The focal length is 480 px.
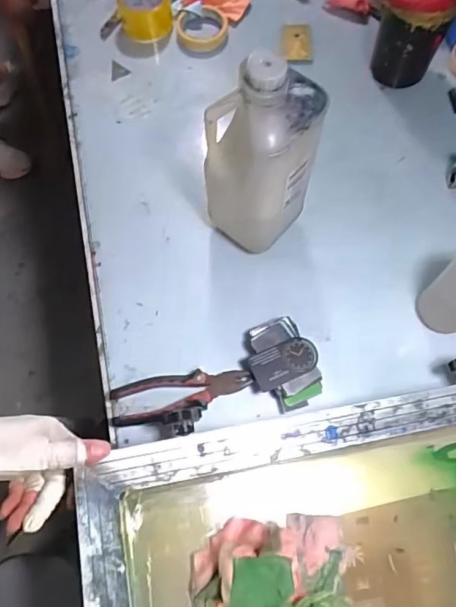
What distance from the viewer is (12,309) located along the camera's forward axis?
63.95 inches

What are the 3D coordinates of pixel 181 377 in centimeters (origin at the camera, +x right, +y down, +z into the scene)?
(-6.2, 9.8, 64.2)

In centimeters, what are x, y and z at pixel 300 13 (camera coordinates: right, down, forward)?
(13.8, -55.1, 90.7)

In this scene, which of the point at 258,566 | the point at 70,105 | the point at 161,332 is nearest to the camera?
the point at 258,566

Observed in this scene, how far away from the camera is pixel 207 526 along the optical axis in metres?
0.459

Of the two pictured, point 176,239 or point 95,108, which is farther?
point 95,108

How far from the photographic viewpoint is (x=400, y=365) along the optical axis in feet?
2.174

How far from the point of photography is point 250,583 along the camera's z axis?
43.2 centimetres

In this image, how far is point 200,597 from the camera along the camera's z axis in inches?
16.83

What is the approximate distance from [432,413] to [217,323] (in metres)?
0.306

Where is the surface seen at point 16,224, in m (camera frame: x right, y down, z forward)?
(-0.743, -0.278, 1.686)

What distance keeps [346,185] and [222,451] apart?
19.19 inches

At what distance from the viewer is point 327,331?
680 mm

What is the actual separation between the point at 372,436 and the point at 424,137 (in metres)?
0.546

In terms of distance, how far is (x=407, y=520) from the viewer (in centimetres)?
47.8

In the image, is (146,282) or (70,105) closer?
(146,282)

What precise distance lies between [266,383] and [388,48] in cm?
54.1

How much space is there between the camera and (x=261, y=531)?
1.411 feet

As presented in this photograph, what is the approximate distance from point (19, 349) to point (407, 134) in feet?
4.371

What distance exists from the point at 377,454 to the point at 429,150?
1.729ft

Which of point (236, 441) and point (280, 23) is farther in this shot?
point (280, 23)

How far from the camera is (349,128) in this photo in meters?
0.796

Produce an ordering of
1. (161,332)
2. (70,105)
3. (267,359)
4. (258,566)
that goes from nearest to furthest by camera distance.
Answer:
(258,566), (267,359), (161,332), (70,105)
